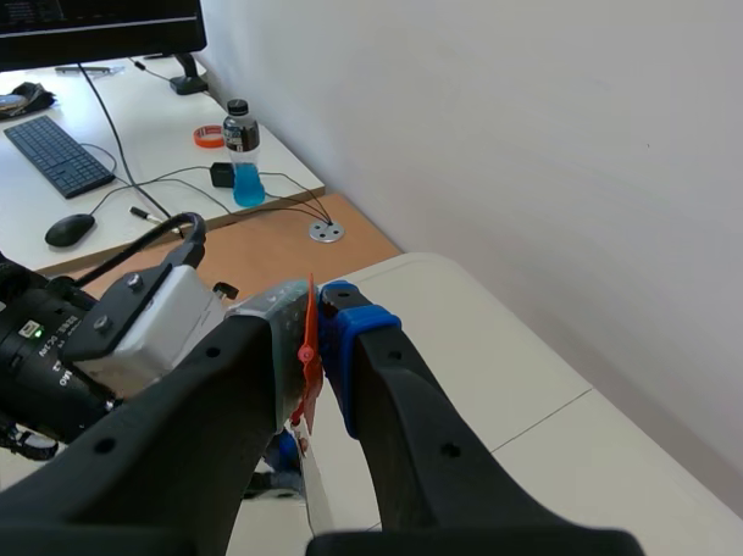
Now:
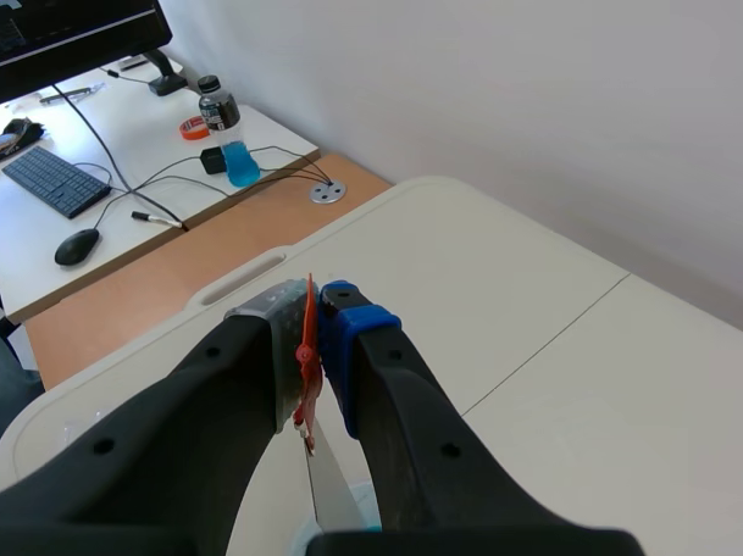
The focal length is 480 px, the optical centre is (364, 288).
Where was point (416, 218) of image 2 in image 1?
[415, 292]
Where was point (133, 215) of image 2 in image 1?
[132, 210]
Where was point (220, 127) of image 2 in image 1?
[238, 149]
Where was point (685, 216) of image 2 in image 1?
[646, 340]
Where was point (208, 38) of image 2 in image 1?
[240, 54]
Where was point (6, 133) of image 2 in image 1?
[15, 94]
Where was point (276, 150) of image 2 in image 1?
[284, 178]
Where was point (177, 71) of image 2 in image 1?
[200, 73]
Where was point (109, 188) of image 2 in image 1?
[112, 177]
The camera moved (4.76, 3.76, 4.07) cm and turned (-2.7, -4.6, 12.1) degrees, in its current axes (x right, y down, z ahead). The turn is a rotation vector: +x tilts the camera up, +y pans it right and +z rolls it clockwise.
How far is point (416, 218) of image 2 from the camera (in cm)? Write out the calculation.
Match in image 1: (415, 292)
Lens distortion: small
Corrected for the turn = (415, 292) rotated by (2.7, 4.6, -12.1) degrees = (452, 254)
Disparity in x = 452 - 416 = 36 px
Pixels from centre = 452 - 364 = 88 px
Depth = (focal length * move right - pixels from centre * move ahead) / disparity = (480 * 4.76 - 88 * 4.07) / 36 = (2284.8 - 358.16) / 36 = 1926.64 / 36 = 53.5 cm
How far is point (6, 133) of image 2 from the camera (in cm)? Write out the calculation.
Match in image 1: (15, 94)
Lens distortion: small
Corrected for the turn = (15, 94) rotated by (2.7, 4.6, -12.1) degrees = (33, 150)
Disparity in x = 33 - 6 = 27 px
Pixels from centre = 33 - 364 = -331 px
Depth = (focal length * move right - pixels from centre * move ahead) / disparity = (480 * 4.76 - (-331) * 4.07) / 27 = (2284.8 - (-1347.17)) / 27 = 3631.97 / 27 = 134.5 cm
